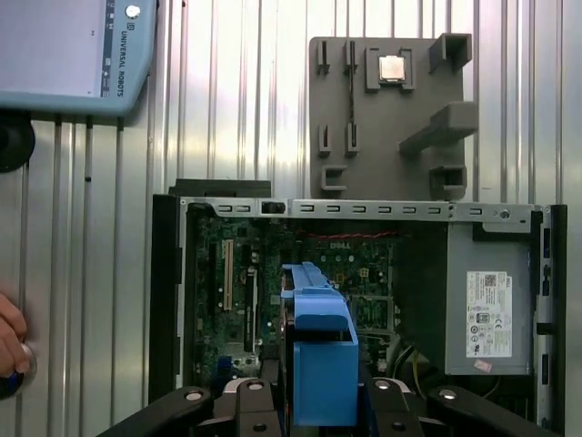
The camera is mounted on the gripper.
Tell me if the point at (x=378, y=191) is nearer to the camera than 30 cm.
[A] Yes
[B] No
B
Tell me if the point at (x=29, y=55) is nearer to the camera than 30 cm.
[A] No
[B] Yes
A
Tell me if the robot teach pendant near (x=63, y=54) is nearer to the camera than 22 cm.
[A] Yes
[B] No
B
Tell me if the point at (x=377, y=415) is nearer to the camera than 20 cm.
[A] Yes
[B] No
A
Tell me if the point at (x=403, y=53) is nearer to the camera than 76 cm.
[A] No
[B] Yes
B
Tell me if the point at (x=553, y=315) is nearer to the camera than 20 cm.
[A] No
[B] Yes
A
